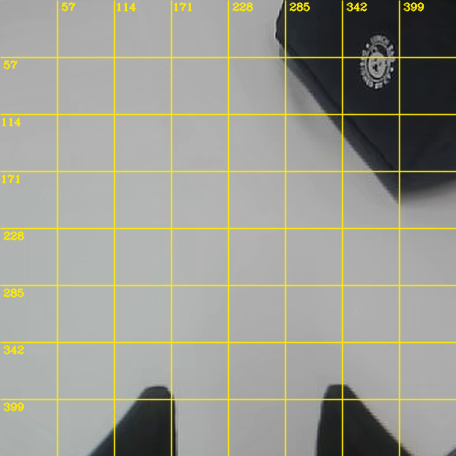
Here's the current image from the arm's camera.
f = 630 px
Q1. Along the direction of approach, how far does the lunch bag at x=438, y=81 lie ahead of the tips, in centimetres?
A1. Only counting the approach direction, the lunch bag at x=438, y=81 is forward of the fingertip plane by 30.2 centimeters.

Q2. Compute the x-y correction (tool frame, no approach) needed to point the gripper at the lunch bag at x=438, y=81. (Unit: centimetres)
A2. To center the lunch bag at x=438, y=81 on the tool axis, the gripper moves 11.9 centimeters to the right and 4.2 centimeters up.

